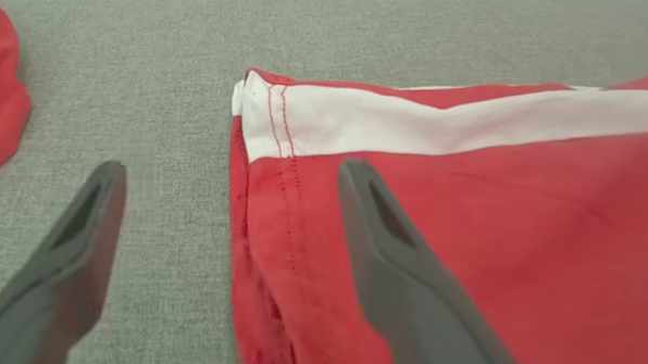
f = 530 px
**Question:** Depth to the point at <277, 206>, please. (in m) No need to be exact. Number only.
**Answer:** 0.19

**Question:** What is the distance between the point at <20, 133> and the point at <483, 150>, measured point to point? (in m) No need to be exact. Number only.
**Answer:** 0.20

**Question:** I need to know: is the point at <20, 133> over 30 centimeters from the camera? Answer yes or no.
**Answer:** No.

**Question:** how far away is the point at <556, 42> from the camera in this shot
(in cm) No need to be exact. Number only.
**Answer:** 31

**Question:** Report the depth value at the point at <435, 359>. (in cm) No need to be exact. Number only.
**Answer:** 8

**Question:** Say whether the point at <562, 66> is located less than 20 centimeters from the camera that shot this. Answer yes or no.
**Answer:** No.

